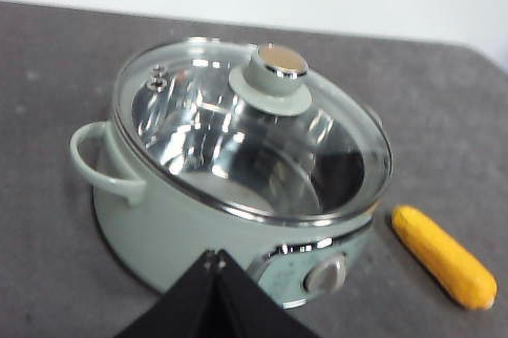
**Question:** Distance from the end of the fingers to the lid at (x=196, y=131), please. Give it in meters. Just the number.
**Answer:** 0.367

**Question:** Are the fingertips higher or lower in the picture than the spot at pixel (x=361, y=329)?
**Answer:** higher

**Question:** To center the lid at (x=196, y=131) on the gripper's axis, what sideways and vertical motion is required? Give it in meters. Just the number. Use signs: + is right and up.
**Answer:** -0.018, -0.064

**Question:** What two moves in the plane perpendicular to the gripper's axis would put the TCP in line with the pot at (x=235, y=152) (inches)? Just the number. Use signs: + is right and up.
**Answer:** 0.9, -3.6

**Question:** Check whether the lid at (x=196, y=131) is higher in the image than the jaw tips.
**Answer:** yes

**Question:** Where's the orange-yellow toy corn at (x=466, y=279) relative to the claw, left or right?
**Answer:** right

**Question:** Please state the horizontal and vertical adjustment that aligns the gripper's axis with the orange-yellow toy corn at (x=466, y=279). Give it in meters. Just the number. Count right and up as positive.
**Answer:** 0.248, -0.195

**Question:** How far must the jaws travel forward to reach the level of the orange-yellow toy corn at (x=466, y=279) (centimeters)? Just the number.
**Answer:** 28.9

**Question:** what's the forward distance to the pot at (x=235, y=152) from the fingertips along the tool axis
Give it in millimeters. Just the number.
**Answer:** 374

